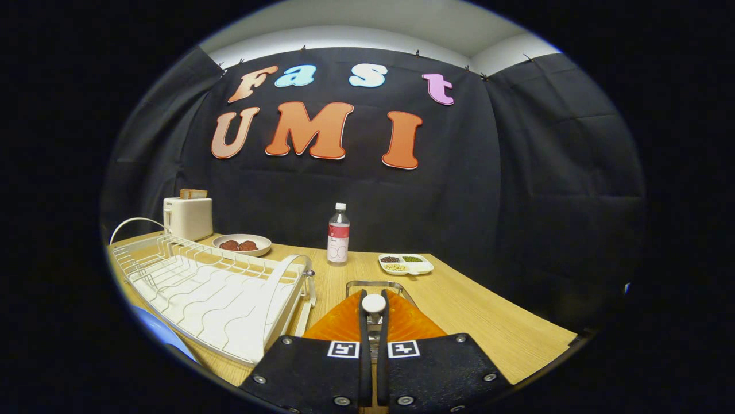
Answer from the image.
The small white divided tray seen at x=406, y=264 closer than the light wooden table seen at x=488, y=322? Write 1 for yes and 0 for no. 0
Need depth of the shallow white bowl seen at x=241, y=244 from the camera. 48.5 centimeters.
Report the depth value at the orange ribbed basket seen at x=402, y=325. 8.9 centimeters.
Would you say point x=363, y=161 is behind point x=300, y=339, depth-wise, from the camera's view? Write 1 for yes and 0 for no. 1
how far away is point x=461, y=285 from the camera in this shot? 40.1 centimeters.
